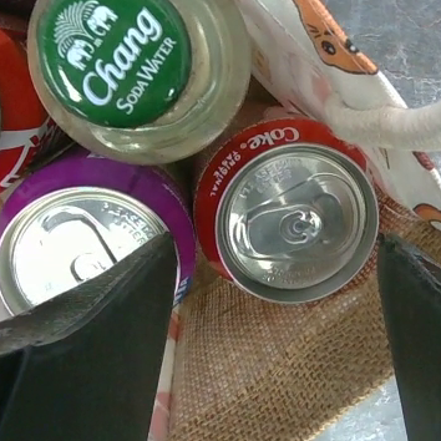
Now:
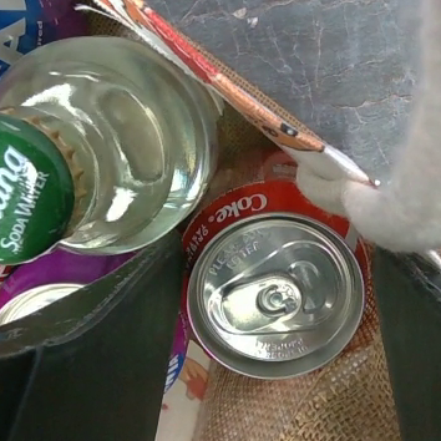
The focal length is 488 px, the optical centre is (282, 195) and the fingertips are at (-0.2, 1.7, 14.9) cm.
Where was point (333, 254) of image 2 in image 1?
[353, 190]
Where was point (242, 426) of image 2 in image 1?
[228, 361]
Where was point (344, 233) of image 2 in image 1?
[364, 169]
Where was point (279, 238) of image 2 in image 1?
[309, 168]
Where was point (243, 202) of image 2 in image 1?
[276, 133]
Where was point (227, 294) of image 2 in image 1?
[252, 218]
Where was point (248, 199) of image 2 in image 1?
[281, 131]
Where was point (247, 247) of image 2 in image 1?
[278, 174]
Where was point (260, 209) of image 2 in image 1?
[294, 140]
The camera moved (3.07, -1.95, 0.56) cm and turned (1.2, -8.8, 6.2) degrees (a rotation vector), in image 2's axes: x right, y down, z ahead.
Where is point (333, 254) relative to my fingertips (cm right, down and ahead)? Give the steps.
In image 1: (353, 190)
Lens distortion: small
Without the rotation = (353, 190) rotated by (-1.2, 8.8, -6.2) degrees = (431, 188)
Shift in x = 431 − 333 = 98 px
Pixels from centre = 431 − 282 = 149 px
Depth = (focal length × move right − pixels from centre × move ahead) ÷ shift = (488 × 3.07 − 149 × 0.56) ÷ 98 = (1498.16 − 83.44) ÷ 98 = 1414.72 ÷ 98 = 14.4 cm
Right of the camera = (x − centre x) × depth ÷ focal length = (333 − 282) × 14.4 ÷ 488 = 1.5 cm
Down from the camera = (y − centre y) × depth ÷ focal length = (254 − 195) × 14.4 ÷ 488 = 1.7 cm
From the fingertips = (right, down, depth) − fingertips = (1.5, 1.7, 14.4) − (-0.2, 1.7, 14.9) = (1.7, 0.0, -0.5) cm
If I closed now, would that point be between the fingertips? yes
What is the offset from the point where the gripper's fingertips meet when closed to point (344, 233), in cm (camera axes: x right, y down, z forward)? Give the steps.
In image 1: (364, 169)
Lens distortion: small
Without the rotation = (364, 169) rotated by (-1.2, 8.8, -6.2) degrees = (441, 165)
Shift in x = 441 − 344 = 97 px
Pixels from centre = 441 − 282 = 159 px
Depth = (focal length × move right − pixels from centre × move ahead) ÷ shift = (488 × 3.07 − 159 × 0.56) ÷ 97 = (1498.16 − 89.04) ÷ 97 = 1409.12 ÷ 97 = 14.5 cm
Right of the camera = (x − centre x) × depth ÷ focal length = (344 − 282) × 14.5 ÷ 488 = 1.8 cm
Down from the camera = (y − centre y) × depth ÷ focal length = (233 − 195) × 14.5 ÷ 488 = 1.1 cm
From the fingertips = (right, down, depth) − fingertips = (1.8, 1.1, 14.5) − (-0.2, 1.7, 14.9) = (2.0, -0.6, -0.4) cm
If I closed now, would that point be between the fingertips? maybe
